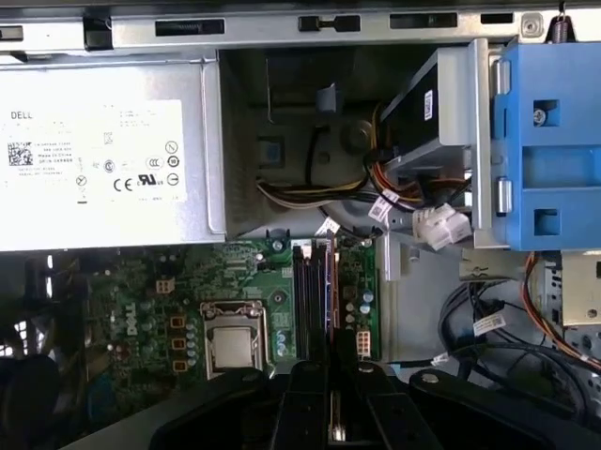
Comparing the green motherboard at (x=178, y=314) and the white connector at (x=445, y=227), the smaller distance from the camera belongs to the white connector.
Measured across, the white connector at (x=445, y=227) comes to 2.2 cm.
